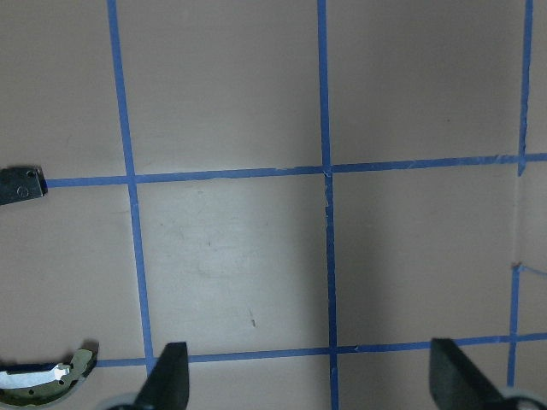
point (375, 180) depth estimate (mm) = 492
distance camera to point (38, 137) (mm) = 473
point (198, 376) observed depth (mm) = 527
d(point (325, 108), point (375, 180)) (mm) = 108
viewer distance to point (273, 67) (mm) = 467
